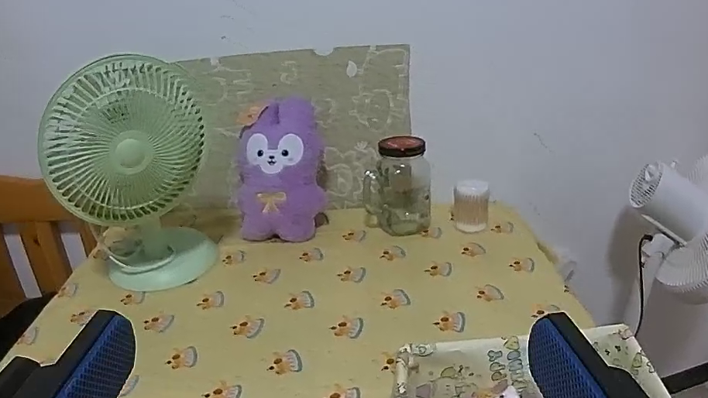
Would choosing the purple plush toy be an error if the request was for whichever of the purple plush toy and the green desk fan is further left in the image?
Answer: yes
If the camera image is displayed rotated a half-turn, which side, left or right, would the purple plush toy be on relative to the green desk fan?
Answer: left
